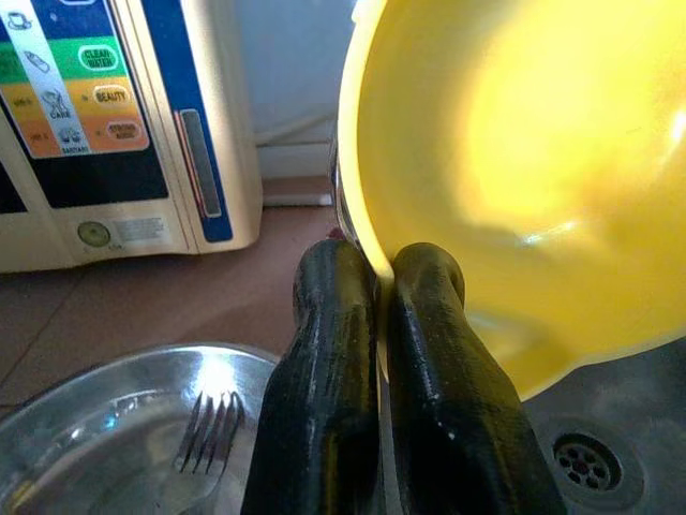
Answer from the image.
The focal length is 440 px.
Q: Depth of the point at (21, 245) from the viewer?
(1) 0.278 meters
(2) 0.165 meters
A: (1) 0.278 meters
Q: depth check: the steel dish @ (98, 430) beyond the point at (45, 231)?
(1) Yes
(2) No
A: (2) No
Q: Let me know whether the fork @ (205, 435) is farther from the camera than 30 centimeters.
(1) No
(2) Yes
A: (1) No
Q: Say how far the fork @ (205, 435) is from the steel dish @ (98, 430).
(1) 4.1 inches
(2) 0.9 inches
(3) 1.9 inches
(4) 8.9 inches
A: (3) 1.9 inches
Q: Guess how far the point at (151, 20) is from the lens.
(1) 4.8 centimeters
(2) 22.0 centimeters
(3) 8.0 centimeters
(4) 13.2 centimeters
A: (2) 22.0 centimeters
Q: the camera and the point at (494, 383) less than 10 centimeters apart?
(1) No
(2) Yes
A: (2) Yes
